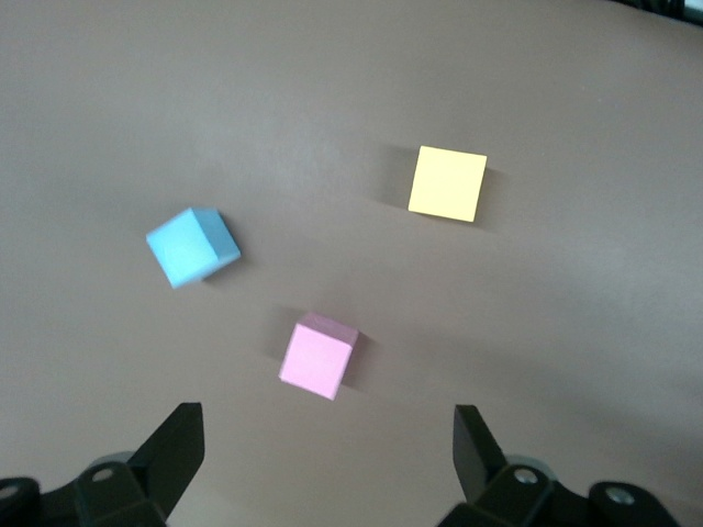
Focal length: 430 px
To fit around the pink block located at <316, 354>, the fingers should spread 6.4 cm.
The distance of the yellow block located at <447, 182> from the light blue cube located at <194, 245> is about 25.8 cm.
